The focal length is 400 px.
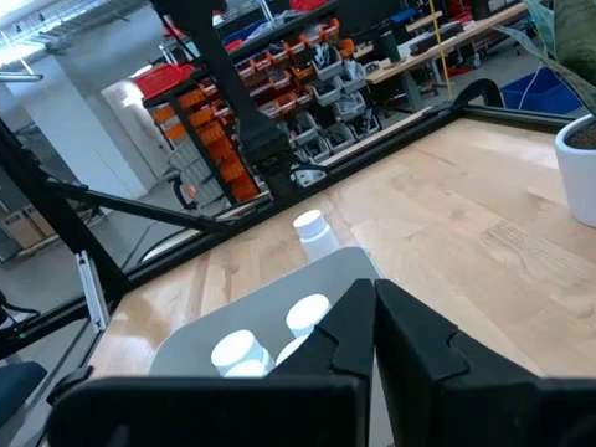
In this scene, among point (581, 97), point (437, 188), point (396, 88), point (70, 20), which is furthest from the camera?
point (70, 20)

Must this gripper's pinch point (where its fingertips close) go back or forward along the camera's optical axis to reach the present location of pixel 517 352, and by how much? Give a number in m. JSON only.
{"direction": "forward", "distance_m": 0.158}

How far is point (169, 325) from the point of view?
22.71 inches

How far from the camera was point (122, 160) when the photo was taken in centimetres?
537.2

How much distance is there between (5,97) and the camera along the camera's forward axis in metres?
5.021

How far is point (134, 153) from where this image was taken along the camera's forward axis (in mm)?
5394

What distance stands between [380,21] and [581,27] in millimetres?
2930

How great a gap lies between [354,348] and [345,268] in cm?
27.6

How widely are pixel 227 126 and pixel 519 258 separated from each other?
106.41 inches

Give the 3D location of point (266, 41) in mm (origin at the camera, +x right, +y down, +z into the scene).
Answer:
(-181, -1065, 2364)

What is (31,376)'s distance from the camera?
1711 millimetres

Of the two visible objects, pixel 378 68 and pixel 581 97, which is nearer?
pixel 581 97

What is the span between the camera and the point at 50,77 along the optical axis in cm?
504.9

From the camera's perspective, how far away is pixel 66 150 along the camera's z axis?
5.257 meters

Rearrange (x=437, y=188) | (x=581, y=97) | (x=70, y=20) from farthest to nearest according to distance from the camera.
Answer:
1. (x=70, y=20)
2. (x=437, y=188)
3. (x=581, y=97)

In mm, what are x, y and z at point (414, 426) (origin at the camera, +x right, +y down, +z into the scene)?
(20, 35, 68)

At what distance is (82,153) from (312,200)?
5.364m

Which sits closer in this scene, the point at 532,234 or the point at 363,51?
the point at 532,234

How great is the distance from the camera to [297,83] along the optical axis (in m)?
2.486

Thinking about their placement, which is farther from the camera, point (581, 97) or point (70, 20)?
point (70, 20)

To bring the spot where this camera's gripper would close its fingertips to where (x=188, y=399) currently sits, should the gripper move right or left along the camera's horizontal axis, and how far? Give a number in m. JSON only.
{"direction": "left", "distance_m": 0.029}

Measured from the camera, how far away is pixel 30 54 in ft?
16.304

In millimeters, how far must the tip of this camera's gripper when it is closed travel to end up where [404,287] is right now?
299

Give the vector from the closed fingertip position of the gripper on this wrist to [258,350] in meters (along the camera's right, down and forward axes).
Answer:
(-0.048, 0.075, 0.191)

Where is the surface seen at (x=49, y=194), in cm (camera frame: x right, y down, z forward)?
(-42.1, -5.0, 71.4)

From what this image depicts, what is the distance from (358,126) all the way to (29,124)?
446.1cm

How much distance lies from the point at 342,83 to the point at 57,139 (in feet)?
14.034
